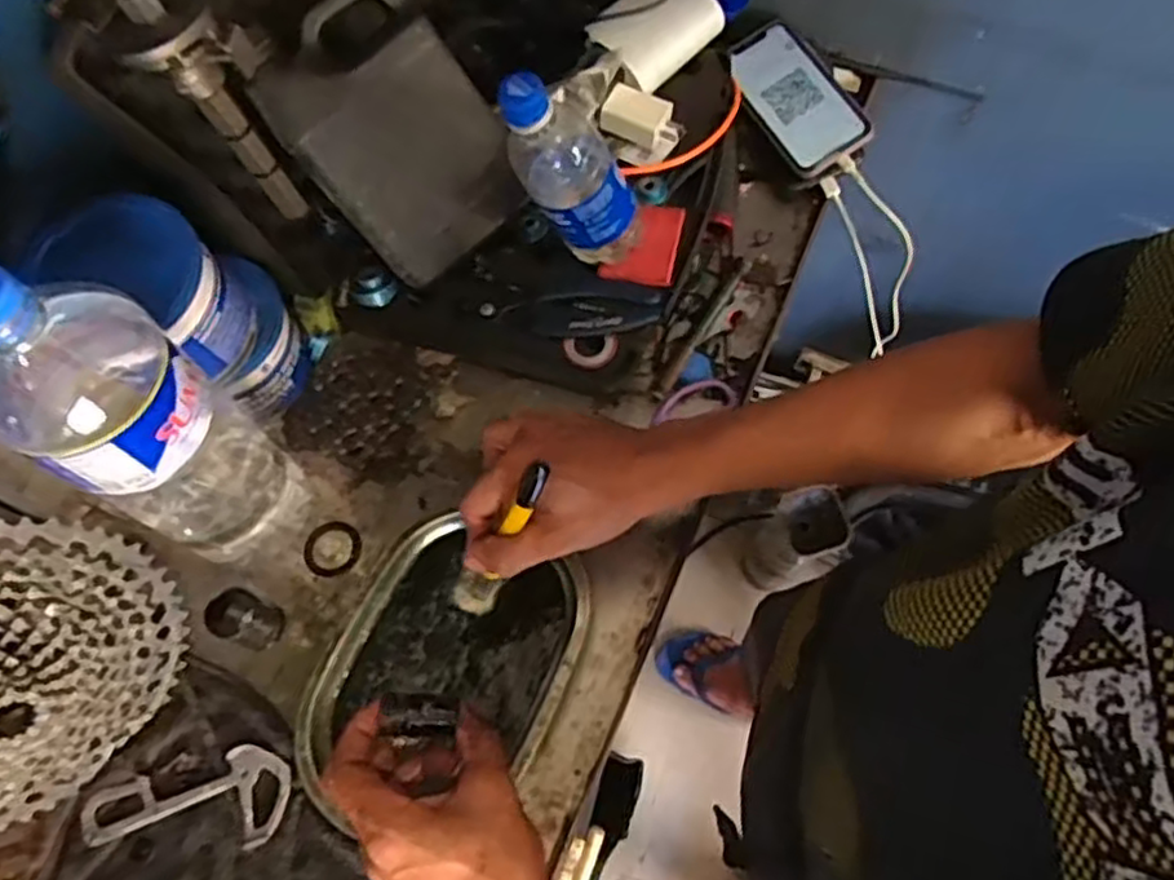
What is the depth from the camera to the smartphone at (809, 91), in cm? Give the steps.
Edges: (745, 39), (837, 164)
Physical span across the view ≈ 14.0 cm
Apparent span = √((837 - 745)² + (164 - 39)²) = 155 px
Focal length ≈ 830 px
Depth = focal length × physical span / apparent span = 830 × 14.0 / 155 = 75.0 cm
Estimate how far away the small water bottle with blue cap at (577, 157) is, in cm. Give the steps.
Edges: (506, 77), (625, 256)
Physical span across the view ≈ 15.0 cm
Apparent span = √((625 - 506)² + (256 - 77)²) = 215 px
Depth = focal length × physical span / apparent span = 830 × 15.0 / 215 = 57.9 cm
